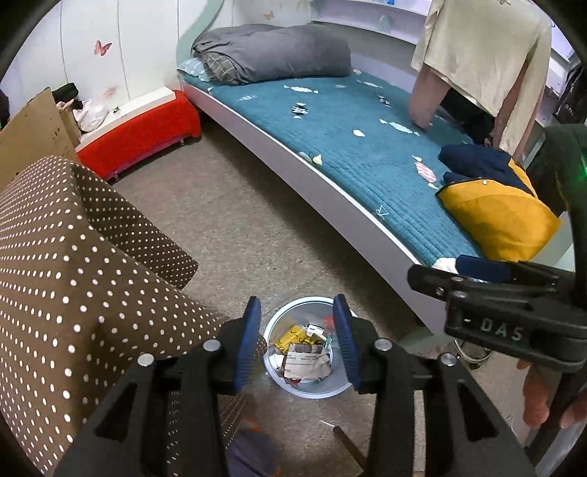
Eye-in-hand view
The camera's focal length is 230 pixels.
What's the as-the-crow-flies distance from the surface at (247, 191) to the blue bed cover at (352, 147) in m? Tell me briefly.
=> About 0.603 m, straight-line.
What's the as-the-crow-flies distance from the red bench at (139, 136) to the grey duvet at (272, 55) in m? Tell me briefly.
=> About 0.854 m, straight-line.
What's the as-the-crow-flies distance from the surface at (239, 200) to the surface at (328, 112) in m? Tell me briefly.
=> About 0.562 m, straight-line.
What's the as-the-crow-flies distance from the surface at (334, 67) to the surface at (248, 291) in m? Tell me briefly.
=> About 1.327 m, straight-line.
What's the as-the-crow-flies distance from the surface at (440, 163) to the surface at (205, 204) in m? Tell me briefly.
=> About 1.011 m, straight-line.
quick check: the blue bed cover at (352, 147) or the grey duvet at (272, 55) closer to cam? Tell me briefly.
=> The blue bed cover, it seems.
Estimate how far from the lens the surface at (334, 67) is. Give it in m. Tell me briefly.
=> Looks like 1.038 m.
